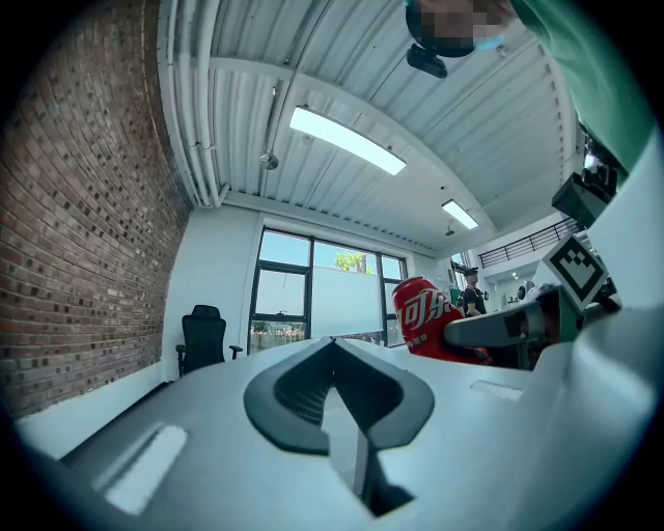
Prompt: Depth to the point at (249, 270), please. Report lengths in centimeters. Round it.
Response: About 207 centimeters

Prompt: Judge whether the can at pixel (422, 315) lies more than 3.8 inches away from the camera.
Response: Yes

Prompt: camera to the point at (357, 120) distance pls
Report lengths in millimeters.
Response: About 1264 millimeters

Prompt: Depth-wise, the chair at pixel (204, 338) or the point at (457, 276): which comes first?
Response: The chair at pixel (204, 338)

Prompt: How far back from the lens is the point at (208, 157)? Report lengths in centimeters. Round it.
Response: About 116 centimeters

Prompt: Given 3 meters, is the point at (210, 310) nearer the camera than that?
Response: Yes

